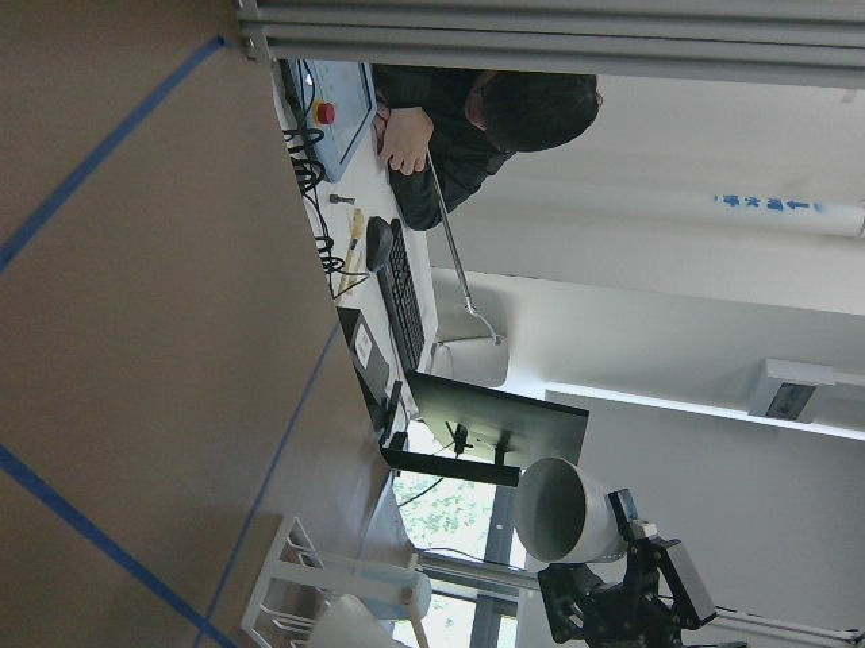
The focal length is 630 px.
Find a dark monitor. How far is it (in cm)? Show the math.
Position in the image: (530, 428)
Endpoints: (418, 408), (580, 445)
Size in pixels = sqrt((580 - 418)^2 + (445 - 408)^2) = 166 px
Physical size ≈ 31.2 cm
Depth = focal length * physical size / size in pixels = 630 * 31.2 / 166 = 118.4 cm
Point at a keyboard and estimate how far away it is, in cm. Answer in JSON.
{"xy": [395, 277], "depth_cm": 135.9}
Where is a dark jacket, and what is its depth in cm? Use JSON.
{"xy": [466, 158], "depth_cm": 141.5}
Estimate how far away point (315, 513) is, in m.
0.850
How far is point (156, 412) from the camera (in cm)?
50.0
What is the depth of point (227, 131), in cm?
54.5
